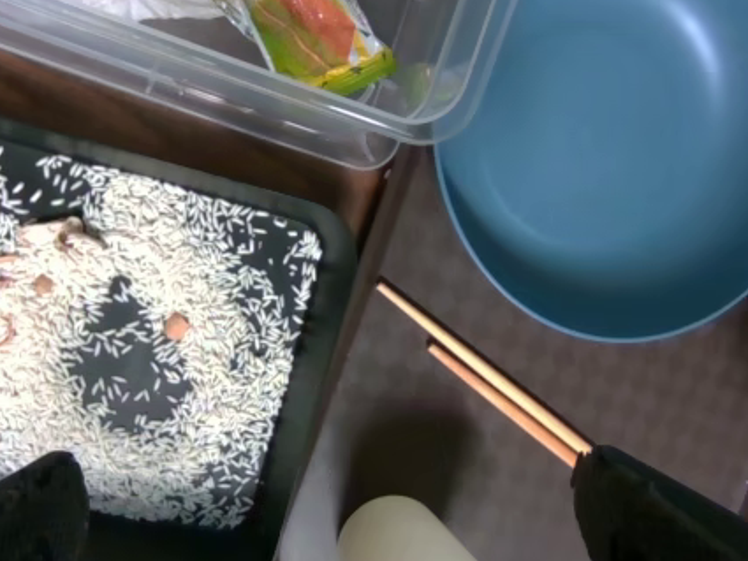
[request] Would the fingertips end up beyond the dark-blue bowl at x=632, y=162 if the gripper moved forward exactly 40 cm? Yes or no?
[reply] yes
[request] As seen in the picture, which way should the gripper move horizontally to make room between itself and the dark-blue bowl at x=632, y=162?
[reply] left
